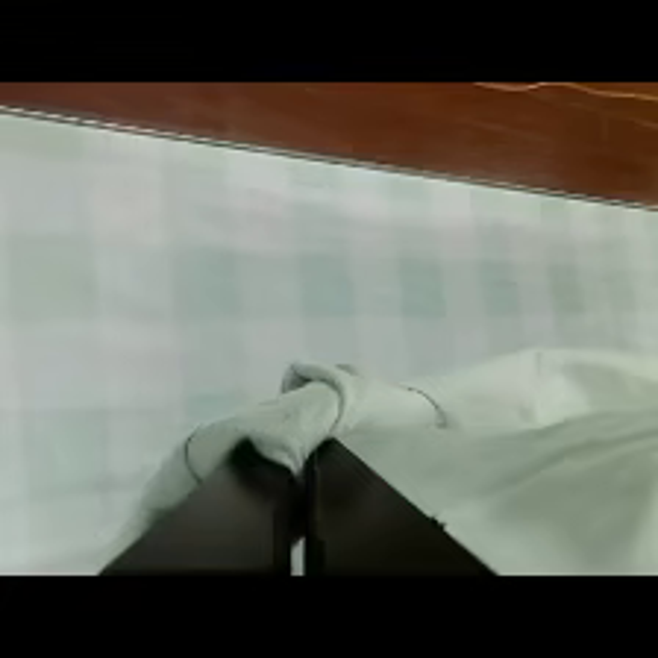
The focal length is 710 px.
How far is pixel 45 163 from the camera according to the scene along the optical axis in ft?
1.04

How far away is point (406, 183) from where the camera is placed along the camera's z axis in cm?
44.6

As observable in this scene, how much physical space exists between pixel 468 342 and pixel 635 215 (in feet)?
0.80

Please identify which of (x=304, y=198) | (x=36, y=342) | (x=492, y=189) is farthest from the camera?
(x=492, y=189)

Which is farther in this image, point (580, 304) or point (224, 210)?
point (580, 304)

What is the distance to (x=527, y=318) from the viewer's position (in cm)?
49.9

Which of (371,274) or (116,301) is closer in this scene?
(116,301)

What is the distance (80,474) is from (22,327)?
0.226ft

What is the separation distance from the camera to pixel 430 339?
442 mm

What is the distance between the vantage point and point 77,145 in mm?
327

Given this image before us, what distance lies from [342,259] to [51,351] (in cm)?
17.3

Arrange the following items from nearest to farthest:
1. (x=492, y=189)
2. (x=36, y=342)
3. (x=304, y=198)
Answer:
1. (x=36, y=342)
2. (x=304, y=198)
3. (x=492, y=189)

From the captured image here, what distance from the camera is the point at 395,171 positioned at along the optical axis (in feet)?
1.45

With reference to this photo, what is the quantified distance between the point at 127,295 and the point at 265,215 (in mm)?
92

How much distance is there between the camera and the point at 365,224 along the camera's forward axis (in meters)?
0.42

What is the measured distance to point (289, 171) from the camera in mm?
395

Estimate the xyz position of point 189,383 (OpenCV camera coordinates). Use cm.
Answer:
(-5.7, 2.1, 34.4)

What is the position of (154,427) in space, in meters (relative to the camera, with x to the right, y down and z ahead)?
(-0.072, 0.041, 0.332)

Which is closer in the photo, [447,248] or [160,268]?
[160,268]

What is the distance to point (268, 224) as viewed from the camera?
381 millimetres

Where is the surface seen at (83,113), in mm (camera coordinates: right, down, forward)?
(-104, -106, 329)

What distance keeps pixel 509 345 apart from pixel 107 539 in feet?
0.97

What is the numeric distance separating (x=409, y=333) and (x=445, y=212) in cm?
8.9
